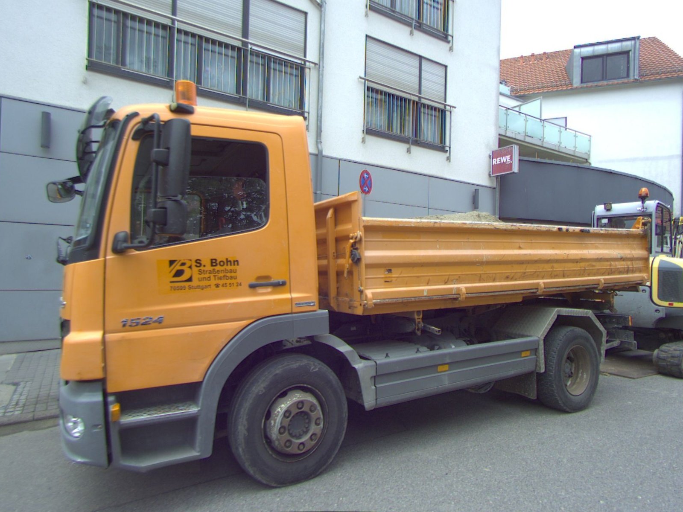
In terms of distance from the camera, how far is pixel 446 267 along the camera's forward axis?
141 inches

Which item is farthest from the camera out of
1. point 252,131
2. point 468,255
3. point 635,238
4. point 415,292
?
point 635,238

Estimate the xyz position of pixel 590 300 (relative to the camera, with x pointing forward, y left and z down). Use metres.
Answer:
(5.17, -3.02, 0.52)

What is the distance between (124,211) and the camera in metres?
2.44

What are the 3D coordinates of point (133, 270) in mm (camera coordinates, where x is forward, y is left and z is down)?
(2430, 1219, 82)

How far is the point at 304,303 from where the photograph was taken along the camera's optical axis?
287cm

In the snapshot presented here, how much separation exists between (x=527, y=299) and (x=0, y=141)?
7651mm

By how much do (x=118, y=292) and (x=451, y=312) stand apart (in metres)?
3.36

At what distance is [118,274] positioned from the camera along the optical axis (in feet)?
7.79

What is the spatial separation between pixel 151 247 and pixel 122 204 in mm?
300

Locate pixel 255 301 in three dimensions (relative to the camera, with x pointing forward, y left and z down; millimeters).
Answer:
(2772, 569, 292)

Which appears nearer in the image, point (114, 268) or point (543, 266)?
point (114, 268)

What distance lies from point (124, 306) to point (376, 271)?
68.9 inches

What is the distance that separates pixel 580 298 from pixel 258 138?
176 inches

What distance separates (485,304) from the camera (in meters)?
4.33

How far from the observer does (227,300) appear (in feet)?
8.76

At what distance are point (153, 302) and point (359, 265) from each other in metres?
1.44

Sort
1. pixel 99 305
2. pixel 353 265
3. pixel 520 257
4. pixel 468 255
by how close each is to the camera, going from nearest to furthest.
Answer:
pixel 99 305 < pixel 353 265 < pixel 468 255 < pixel 520 257

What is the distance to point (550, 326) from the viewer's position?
456cm

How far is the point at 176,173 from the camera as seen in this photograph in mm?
2265

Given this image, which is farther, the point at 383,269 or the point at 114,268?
the point at 383,269

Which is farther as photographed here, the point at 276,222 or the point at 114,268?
the point at 276,222

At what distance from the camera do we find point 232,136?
2.78 m
